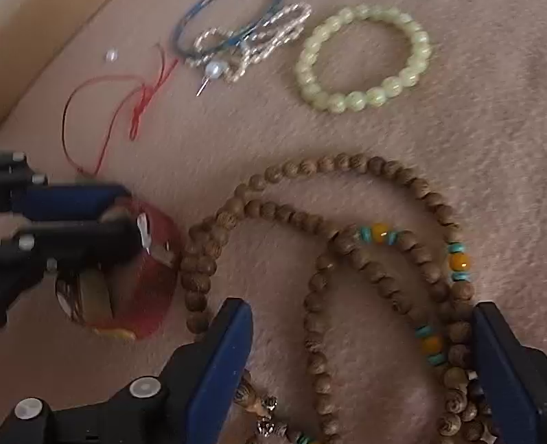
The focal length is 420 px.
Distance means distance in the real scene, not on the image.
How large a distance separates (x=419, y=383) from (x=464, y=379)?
0.014 meters

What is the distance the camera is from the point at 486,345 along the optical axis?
90mm

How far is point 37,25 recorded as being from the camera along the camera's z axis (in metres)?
0.288

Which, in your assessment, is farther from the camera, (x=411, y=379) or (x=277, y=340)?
(x=277, y=340)

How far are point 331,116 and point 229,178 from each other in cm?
4.8

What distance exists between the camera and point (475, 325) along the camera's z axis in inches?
3.97

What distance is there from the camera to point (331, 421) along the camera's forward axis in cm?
11.7

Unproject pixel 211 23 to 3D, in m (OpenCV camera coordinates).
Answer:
(-0.040, -0.115, 0.228)

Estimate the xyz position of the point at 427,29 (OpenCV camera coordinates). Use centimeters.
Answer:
(6.4, -8.3, 16.0)

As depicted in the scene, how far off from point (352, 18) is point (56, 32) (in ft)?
0.886

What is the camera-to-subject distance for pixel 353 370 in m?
0.122

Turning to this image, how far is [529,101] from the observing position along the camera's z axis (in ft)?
0.415

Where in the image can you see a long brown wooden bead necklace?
[384, 240]

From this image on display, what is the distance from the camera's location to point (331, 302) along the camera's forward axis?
133 mm

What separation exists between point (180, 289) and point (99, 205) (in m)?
0.063

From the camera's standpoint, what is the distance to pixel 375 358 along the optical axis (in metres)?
0.120

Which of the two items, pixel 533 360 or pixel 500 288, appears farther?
pixel 500 288

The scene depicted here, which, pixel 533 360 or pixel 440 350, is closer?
pixel 533 360
